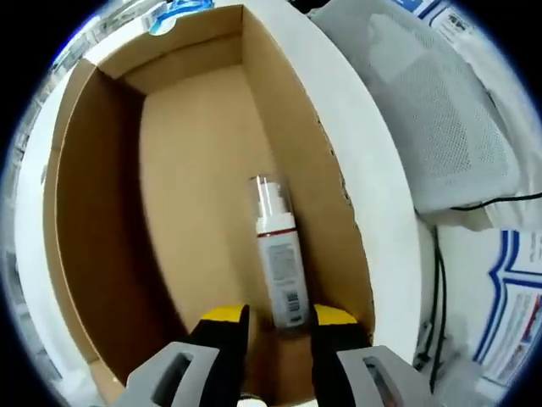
Answer this for the image: the point at (x=397, y=293) closer to the camera than the open shoe box located at (x=195, y=211)? True or false?

false

Answer this for the image: the point at (x=378, y=333) closer to the camera than the point at (x=283, y=191)? True or false?

false

Answer this for the image: the point at (x=187, y=266) closer to the camera than the point at (x=392, y=215)? True or false?

true

From where this photo was taken, how far away is the point at (x=179, y=200)? Reply in plain English.

Roughly 5.2 inches from the viewpoint.

